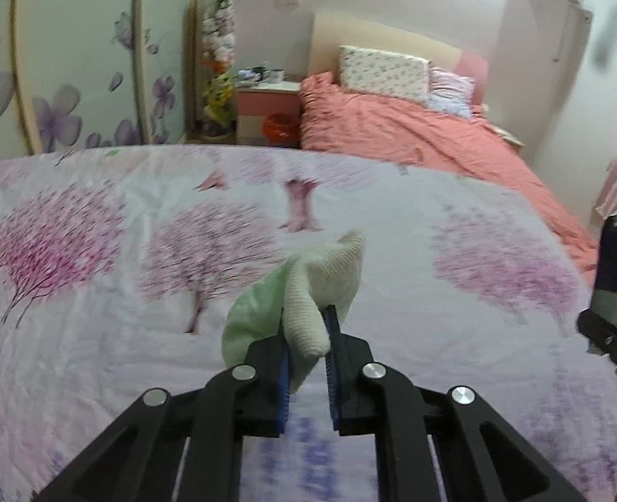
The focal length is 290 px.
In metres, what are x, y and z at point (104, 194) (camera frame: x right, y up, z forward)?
(-0.243, 0.066, 0.277)

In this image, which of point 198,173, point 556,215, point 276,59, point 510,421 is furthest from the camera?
point 276,59

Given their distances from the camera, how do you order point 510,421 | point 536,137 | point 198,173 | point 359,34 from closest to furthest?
1. point 510,421
2. point 198,173
3. point 359,34
4. point 536,137

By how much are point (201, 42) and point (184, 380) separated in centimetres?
218.4

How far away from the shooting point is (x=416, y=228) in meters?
0.304

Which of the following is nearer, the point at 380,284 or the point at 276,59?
the point at 380,284

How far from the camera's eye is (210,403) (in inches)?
2.40

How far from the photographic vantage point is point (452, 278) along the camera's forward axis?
0.256m

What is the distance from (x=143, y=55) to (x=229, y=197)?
1384 millimetres

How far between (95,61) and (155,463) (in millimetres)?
1317

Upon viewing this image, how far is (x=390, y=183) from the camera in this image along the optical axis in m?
0.367

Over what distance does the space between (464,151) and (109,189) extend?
1.534 m

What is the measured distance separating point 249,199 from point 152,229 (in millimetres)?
106

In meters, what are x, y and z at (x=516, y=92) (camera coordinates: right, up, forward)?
(1.947, 1.479, 1.871)

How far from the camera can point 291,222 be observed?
282 millimetres

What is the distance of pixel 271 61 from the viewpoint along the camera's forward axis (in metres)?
1.792

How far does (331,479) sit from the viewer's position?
127 millimetres

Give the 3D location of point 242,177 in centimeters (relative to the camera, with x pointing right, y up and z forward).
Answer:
(-7.9, 8.7, 33.0)

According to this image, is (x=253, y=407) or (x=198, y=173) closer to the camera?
(x=253, y=407)

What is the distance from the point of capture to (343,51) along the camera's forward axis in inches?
63.17

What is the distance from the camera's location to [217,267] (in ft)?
0.748

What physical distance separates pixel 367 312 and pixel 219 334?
0.112 m

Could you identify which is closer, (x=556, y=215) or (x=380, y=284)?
(x=380, y=284)
